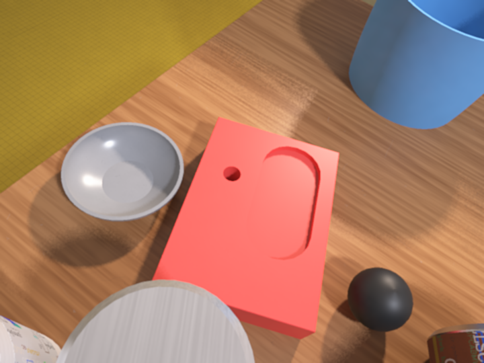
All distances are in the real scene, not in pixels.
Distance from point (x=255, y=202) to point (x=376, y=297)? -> 104 mm.
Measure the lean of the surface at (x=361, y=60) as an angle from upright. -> 4 degrees.
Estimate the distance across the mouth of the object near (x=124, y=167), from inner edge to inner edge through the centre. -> 84 mm.
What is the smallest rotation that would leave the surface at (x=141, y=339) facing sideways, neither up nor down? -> 90 degrees.
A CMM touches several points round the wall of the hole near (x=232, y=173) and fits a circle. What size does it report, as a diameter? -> 14 mm.
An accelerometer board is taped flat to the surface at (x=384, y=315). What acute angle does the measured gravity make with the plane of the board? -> 42 degrees.
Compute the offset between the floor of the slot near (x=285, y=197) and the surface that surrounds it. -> 5 mm.
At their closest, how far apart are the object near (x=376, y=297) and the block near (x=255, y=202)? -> 23 mm.
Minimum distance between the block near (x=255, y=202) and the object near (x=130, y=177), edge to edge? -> 9 mm.
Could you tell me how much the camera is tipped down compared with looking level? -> 57 degrees.
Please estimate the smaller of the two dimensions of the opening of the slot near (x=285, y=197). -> 48 mm.
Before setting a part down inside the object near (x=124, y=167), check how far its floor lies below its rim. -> 20 mm.
